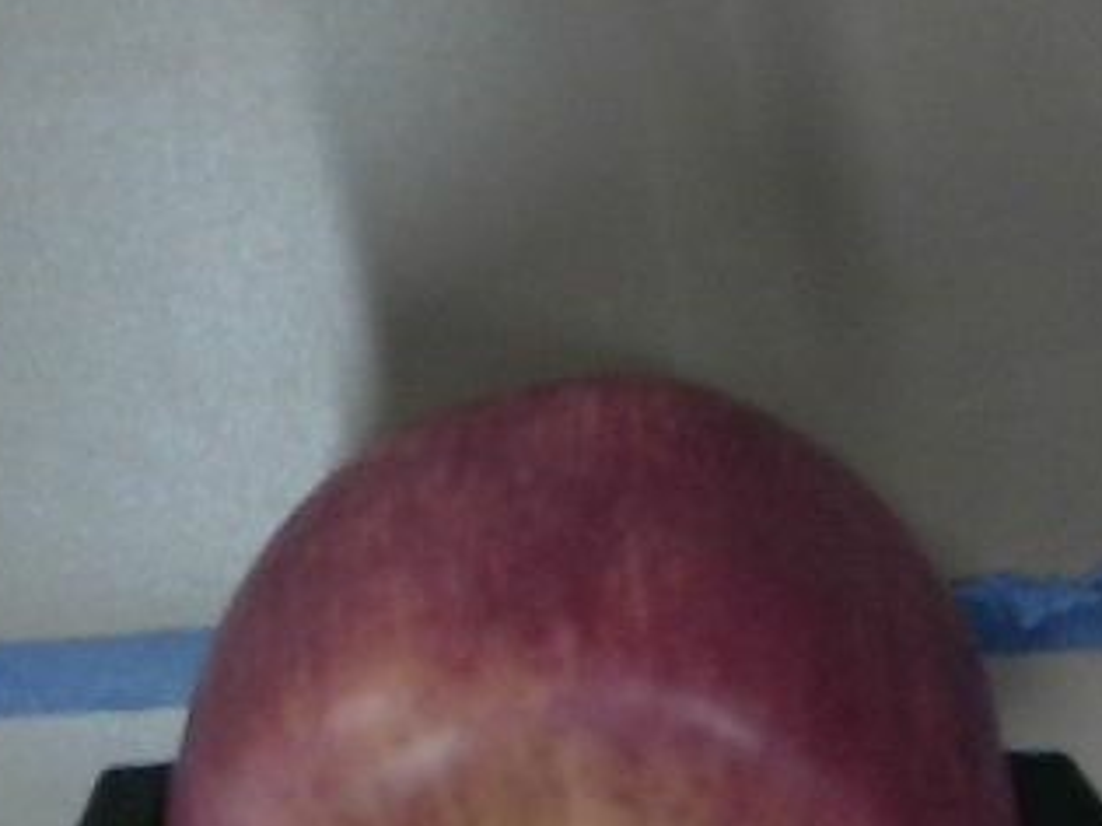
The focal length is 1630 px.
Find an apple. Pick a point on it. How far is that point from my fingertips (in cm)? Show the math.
Where the fingertips would meet: at (578, 824), depth ≈ 16.0 cm
Apple: at (596, 764), depth ≈ 11.9 cm
Ahead = object depth - fingertip depth = 11.9 - 16.0 = -4.1 cm
Right of the fingertips ≈ -0.2 cm
Down from the fingertips ≈ -1.9 cm
Straight-line distance = sqrt(ahead^2 + right^2 + down^2) = sqrt((-4.1)^2 + (-0.2)^2 + (-1.9)^2) = 4.5 cm
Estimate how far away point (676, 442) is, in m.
0.14
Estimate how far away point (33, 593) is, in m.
0.18
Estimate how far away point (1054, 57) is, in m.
0.15
